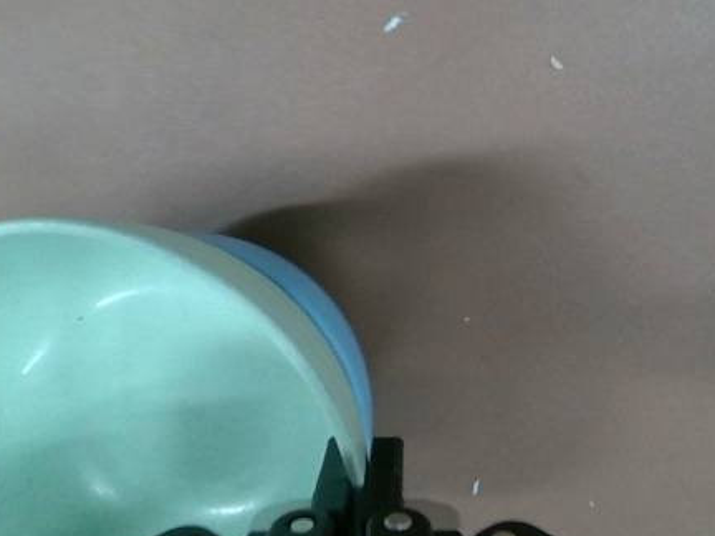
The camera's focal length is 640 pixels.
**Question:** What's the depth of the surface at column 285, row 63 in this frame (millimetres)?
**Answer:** About 230 millimetres

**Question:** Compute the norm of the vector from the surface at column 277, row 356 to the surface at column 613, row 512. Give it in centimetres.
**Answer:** About 15.3 centimetres

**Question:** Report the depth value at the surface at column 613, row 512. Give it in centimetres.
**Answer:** About 24.5 centimetres

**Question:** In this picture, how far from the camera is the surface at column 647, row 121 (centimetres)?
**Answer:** About 20.2 centimetres

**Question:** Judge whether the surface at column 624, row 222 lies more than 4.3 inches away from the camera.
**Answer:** Yes

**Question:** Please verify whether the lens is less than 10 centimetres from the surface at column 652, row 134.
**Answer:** No

